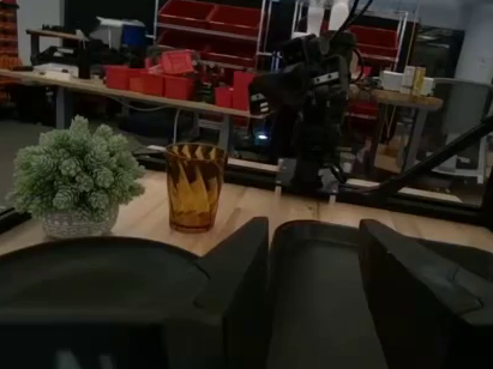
[INFO] the small green plant forward separation from the fingertips along the approach axis: 31.6 centimetres.
[INFO] the cup @ <194, 161> side-to-side offset from the jaws: Left 13.3 centimetres.
[INFO] gripper advance needed to reach the cup @ <194, 161>: 40.4 centimetres.
[INFO] the small green plant L/R of the jaws: Left.
